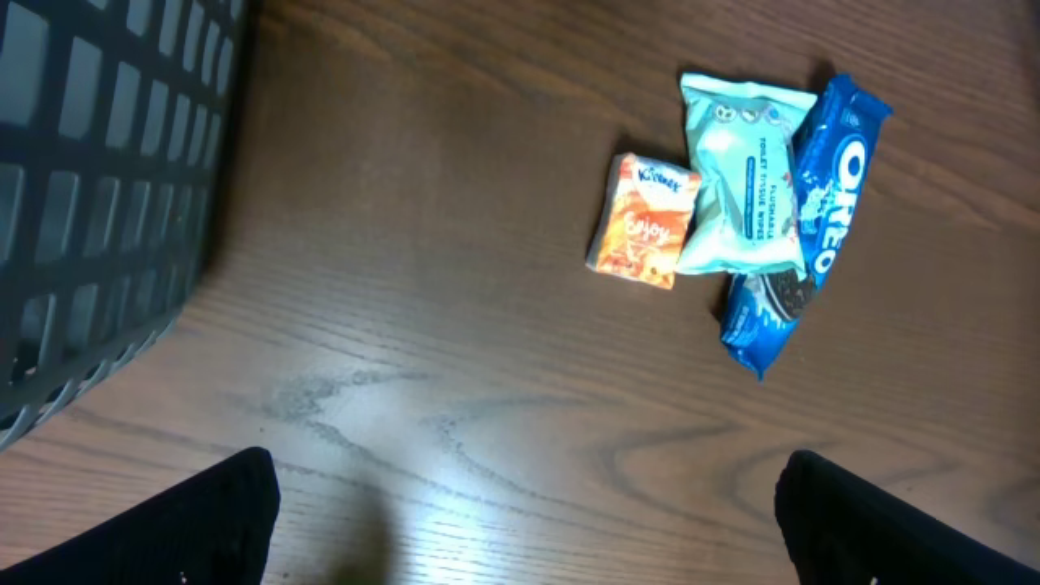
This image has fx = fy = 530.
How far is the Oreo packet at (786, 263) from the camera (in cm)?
33.4
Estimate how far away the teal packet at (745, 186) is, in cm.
32.5
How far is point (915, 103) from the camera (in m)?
0.365
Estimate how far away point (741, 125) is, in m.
0.309
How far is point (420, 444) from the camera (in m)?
0.340
